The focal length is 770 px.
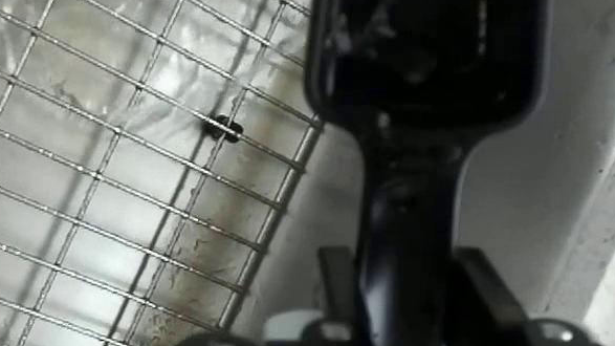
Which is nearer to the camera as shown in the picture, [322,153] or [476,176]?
[476,176]

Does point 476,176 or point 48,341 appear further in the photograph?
point 48,341

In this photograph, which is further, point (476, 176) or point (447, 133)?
point (476, 176)

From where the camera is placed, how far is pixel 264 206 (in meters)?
0.458

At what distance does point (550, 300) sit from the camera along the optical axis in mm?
283

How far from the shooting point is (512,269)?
12.13 inches

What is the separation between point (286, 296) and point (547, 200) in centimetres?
18.4

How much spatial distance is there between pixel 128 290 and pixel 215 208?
69 millimetres

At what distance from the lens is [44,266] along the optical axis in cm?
41.2

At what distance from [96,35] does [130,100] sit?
0.039 m

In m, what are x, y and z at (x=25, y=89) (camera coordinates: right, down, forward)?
(-0.147, -0.043, 0.395)

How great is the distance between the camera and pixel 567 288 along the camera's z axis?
279 mm

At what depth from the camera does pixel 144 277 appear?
43.6 cm

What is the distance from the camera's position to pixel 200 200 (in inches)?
17.41

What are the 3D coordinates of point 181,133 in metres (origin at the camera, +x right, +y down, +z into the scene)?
(-0.072, -0.022, 0.435)

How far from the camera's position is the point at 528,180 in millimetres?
323

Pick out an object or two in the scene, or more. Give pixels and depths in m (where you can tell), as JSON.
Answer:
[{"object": "black measuring cup", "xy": [432, 25], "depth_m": 0.158}, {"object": "wire grid", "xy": [1, 152]}]

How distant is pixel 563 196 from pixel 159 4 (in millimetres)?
244
